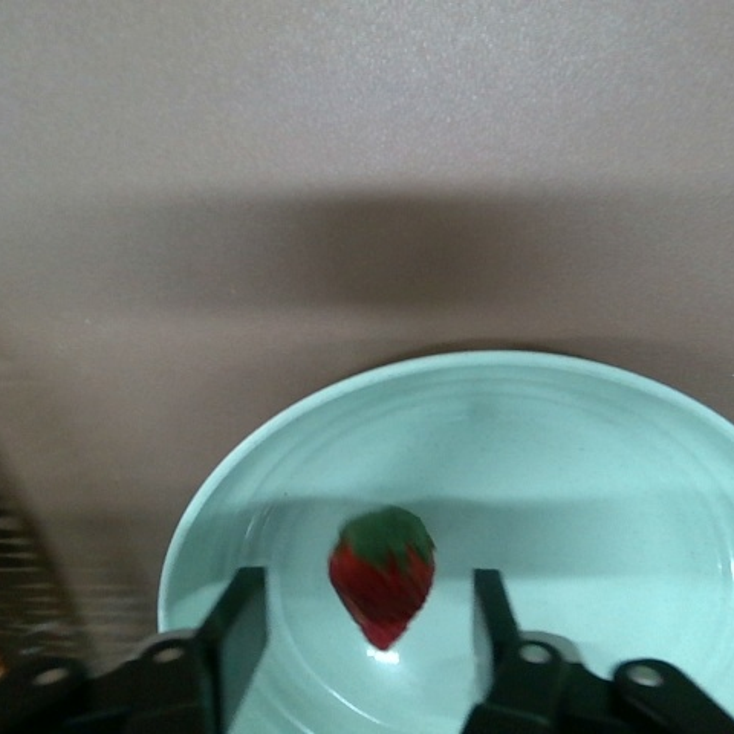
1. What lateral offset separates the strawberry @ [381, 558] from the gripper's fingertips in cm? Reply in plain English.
Best guess: 0.3 cm to the right.
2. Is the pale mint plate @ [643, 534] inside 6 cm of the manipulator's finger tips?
Nope.
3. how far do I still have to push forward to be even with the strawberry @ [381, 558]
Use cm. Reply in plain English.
1.3 cm ahead.
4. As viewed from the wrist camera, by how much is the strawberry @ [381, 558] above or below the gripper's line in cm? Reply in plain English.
Should be 0.6 cm up.
